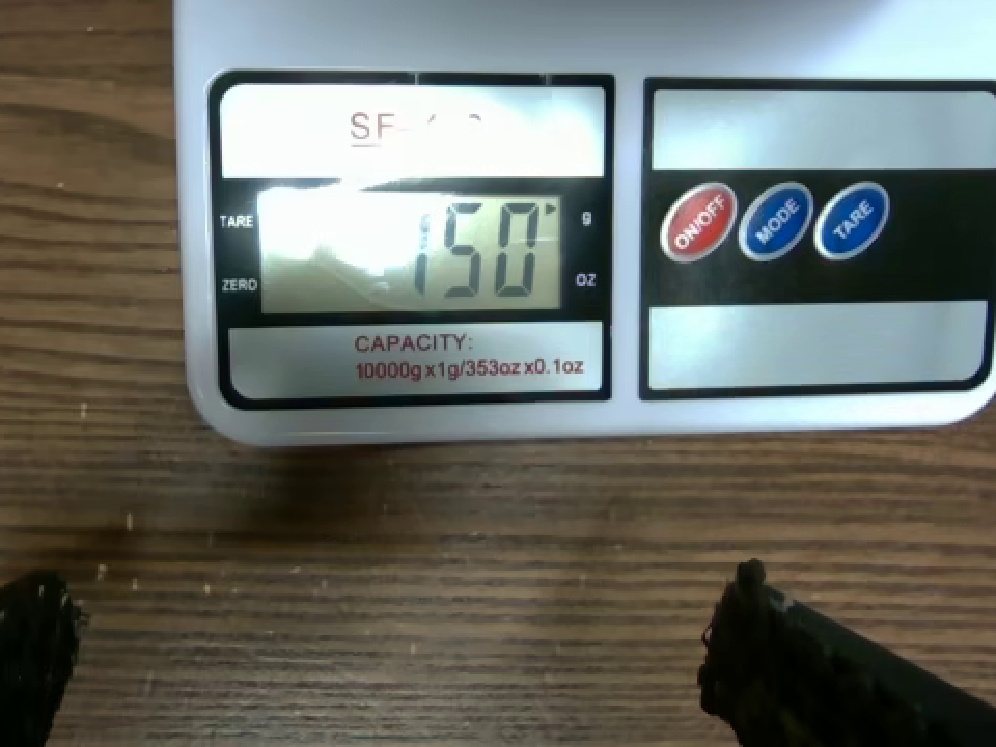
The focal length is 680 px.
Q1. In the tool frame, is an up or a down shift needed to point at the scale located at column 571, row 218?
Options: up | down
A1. up

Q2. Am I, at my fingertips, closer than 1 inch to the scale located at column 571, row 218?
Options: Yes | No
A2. No

